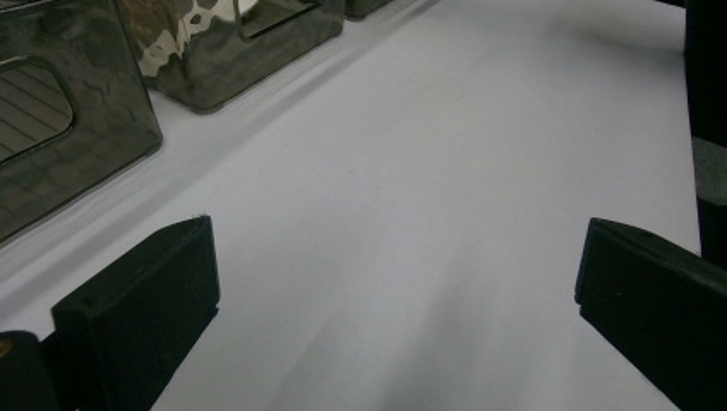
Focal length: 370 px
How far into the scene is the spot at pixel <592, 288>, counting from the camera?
8.3 cm

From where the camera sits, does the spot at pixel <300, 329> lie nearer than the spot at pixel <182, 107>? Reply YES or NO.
YES

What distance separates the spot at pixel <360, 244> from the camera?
17.0 cm

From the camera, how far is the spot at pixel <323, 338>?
14.0 cm

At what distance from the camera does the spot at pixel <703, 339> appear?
6.2 cm

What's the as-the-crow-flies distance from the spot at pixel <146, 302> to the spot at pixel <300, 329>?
8.7 cm

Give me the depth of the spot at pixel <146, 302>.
6.1 cm

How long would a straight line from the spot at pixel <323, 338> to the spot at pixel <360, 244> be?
4.6 cm

